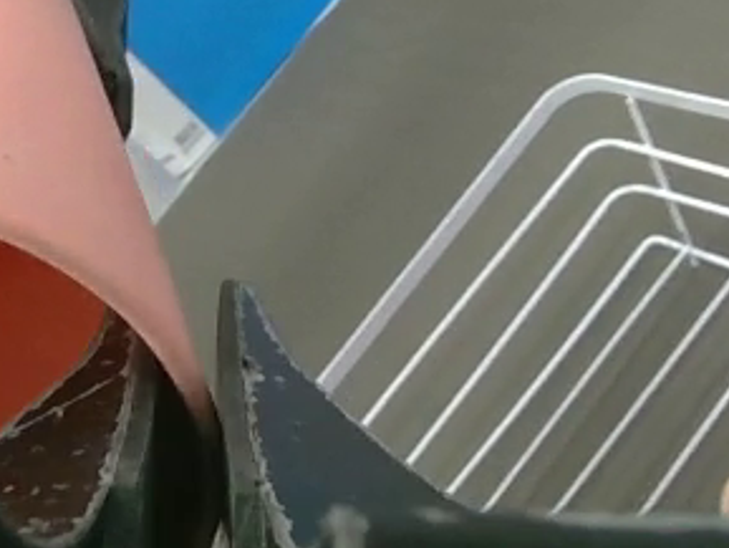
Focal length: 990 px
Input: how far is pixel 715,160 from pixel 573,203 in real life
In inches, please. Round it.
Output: 3 inches.
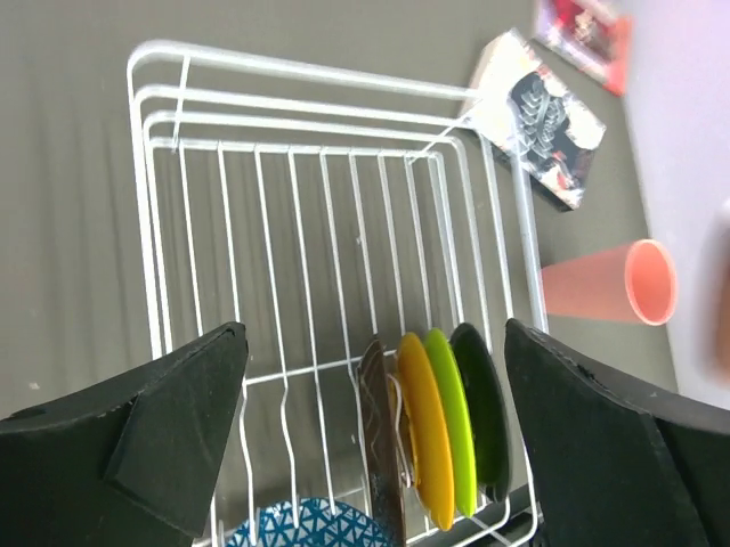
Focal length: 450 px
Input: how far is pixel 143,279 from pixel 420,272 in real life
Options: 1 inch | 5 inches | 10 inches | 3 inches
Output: 10 inches
